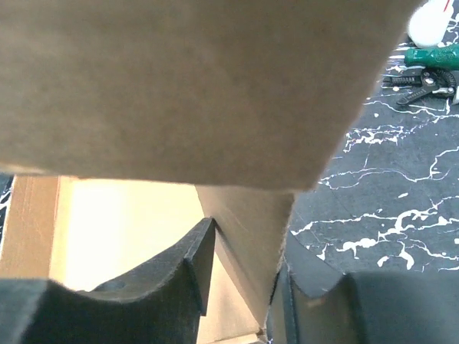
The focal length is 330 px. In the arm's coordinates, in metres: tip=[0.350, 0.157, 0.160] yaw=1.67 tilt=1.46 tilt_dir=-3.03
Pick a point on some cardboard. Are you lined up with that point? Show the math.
Cardboard: at (87, 227)
Going straight down, the gripper lands at: (260, 307)
Gap right in the picture ≈ -0.168 m
Gap up in the picture ≈ 0.079 m
Picture right, in the arm's axes = (cos(yaw), sin(yaw)) = (cos(1.67), sin(1.67)) = (-0.099, 0.995)
Picture up, in the arm's axes = (-sin(yaw), cos(yaw)) = (-0.995, -0.099)
Move = gap right × picture right + gap up × picture up = -0.168 × (-0.099, 0.995) + 0.079 × (-0.995, -0.099) = (-0.062, -0.175) m
Goal = tip + move = (0.350, 0.157) + (-0.062, -0.175) = (0.288, -0.018) m
Distance to move = √((-0.062)² + (-0.175)²) = 0.186 m
Lined up (within 0.02 m)? 0.186 ≥ 0.02, so no
